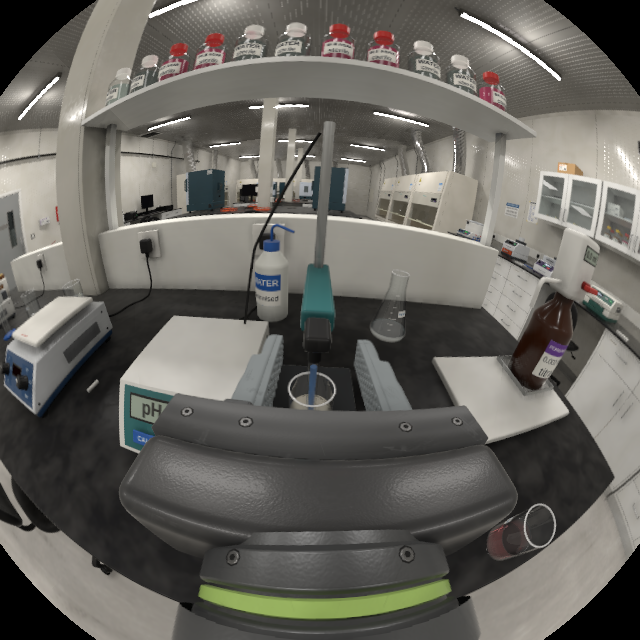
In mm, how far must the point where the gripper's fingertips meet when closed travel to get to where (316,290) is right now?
76

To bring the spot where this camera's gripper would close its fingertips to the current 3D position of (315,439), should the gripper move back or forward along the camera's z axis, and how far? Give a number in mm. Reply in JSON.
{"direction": "back", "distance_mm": 101}

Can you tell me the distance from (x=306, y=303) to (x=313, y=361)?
2.36 inches

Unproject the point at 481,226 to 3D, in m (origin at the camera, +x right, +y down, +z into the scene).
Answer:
(2.377, -1.376, 2.703)

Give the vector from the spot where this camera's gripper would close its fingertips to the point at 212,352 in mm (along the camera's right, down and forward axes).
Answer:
(-138, 21, 116)

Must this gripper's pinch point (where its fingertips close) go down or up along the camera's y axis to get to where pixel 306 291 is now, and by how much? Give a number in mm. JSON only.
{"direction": "up", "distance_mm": 48}

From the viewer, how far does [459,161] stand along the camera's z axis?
3.033 meters

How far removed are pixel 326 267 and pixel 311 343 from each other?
147 mm

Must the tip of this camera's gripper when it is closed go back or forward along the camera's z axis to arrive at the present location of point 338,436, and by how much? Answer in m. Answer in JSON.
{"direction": "back", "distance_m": 0.099}

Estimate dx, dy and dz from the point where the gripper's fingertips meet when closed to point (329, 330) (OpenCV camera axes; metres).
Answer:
(0.007, -0.013, 0.009)

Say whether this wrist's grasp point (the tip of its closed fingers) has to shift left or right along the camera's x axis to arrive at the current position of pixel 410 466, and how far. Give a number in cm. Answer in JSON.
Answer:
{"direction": "right", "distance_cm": 2.5}

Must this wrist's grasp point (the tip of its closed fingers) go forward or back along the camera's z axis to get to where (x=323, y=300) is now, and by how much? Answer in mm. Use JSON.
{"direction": "forward", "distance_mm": 40}

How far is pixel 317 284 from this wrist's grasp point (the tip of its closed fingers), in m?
0.091

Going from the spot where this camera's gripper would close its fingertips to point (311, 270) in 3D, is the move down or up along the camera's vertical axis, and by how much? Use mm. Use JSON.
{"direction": "up", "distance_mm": 79}

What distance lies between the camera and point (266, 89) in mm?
418

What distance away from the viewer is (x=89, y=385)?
0.273 meters

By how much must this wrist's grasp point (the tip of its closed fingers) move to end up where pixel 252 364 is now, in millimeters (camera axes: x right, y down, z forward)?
(-35, 2, -44)

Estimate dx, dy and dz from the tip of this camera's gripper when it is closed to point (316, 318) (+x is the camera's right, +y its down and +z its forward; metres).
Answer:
(-0.002, -0.022, 0.021)

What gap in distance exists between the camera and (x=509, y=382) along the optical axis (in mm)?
350

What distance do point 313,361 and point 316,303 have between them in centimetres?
5.9
